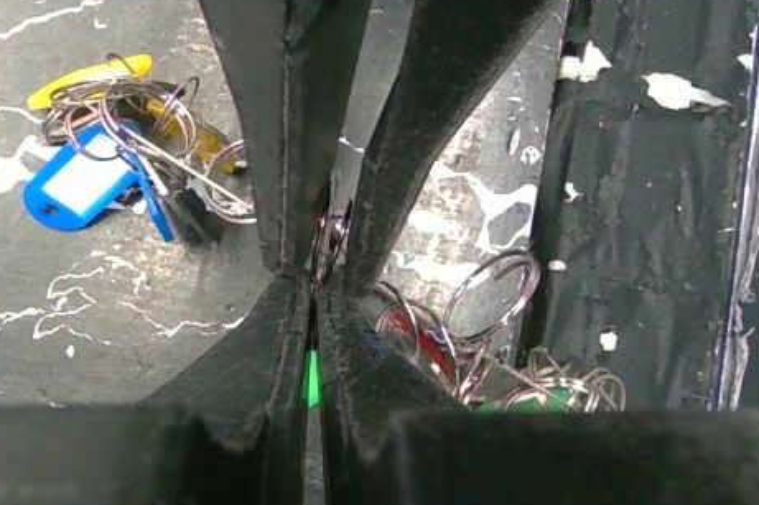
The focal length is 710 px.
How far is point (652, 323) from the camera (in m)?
0.24
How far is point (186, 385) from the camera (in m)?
0.08
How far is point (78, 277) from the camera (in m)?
0.23
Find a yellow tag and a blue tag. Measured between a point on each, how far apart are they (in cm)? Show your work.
Yellow tag: at (134, 64), depth ~ 23.4 cm
Blue tag: at (81, 183), depth ~ 22.2 cm
Offset across the image ~ 4.1 cm
Depth offset = 23.4 - 22.2 = 1.2 cm
Straight-line distance = sqrt(offset across the image**2 + depth offset**2) = sqrt(4.1**2 + 1.2**2) = 4.3 cm
